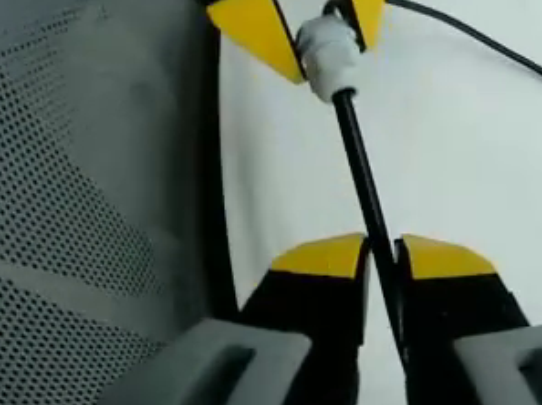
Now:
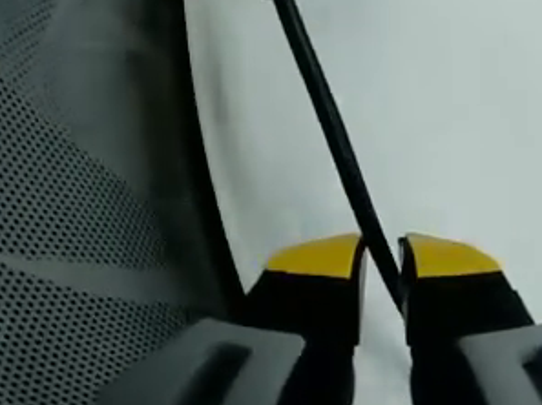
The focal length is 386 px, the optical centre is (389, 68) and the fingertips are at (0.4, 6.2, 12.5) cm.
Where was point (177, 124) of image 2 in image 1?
[194, 169]
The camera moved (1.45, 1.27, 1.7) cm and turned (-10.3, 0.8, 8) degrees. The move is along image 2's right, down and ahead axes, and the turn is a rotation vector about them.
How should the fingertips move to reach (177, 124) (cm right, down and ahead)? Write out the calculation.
Match in image 1: (194, 169)
Lens distortion: too large to triangulate
Depth ≈ 19.4 cm
Right of the camera ≈ -12.0 cm
Down from the camera ≈ 3.2 cm
Offset = (right, down, depth) - fingertips = (-12.0, 3.2, 19.4) - (0.4, 6.2, 12.5) = (-12.4, -3.0, 6.9) cm
Is that point where the fingertips would close? no
